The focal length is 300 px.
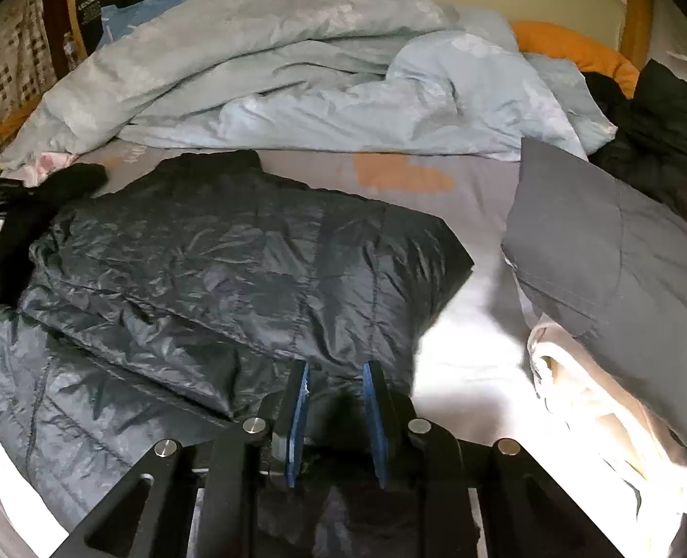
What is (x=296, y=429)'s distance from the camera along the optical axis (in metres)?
0.073

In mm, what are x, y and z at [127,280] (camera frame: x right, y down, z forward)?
(-201, -1, 223)

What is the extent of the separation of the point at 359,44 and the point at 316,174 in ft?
1.148

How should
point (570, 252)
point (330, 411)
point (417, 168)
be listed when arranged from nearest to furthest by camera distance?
1. point (570, 252)
2. point (330, 411)
3. point (417, 168)

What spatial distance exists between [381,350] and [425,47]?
0.495m

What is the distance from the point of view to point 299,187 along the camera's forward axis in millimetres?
276

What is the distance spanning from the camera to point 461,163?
371 millimetres

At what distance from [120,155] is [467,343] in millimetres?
676

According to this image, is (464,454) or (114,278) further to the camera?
(114,278)

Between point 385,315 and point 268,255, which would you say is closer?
point 385,315

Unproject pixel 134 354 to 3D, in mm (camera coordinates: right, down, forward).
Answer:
(-159, 56, 179)

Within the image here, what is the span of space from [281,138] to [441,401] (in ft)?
1.260

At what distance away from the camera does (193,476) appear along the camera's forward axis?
0.059 m

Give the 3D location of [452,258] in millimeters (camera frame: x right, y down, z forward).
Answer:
(80, -16, 207)

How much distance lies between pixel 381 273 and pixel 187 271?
15.4 cm

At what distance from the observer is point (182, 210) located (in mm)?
258

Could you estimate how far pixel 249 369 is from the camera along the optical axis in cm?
18.1

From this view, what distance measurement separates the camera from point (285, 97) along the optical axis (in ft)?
1.235

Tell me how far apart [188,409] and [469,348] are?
0.202 meters

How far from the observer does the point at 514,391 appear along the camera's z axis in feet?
0.596

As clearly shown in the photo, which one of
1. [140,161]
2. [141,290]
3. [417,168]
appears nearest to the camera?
[141,290]

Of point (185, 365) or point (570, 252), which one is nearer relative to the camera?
point (570, 252)

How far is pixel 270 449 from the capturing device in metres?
0.068
